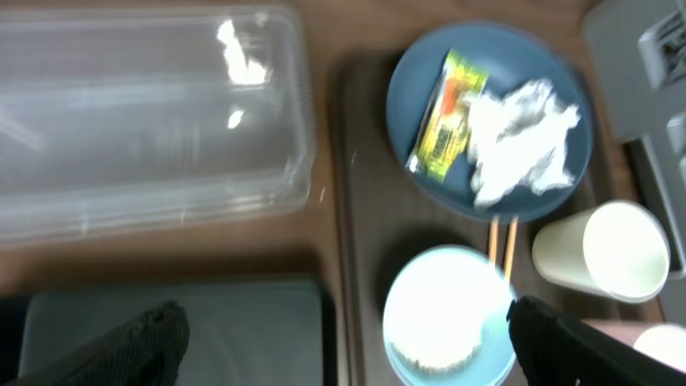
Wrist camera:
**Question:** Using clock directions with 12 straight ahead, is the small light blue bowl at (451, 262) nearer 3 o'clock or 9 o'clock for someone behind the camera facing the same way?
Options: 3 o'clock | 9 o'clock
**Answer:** 3 o'clock

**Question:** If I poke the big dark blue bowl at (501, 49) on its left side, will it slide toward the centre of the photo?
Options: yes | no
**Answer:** no

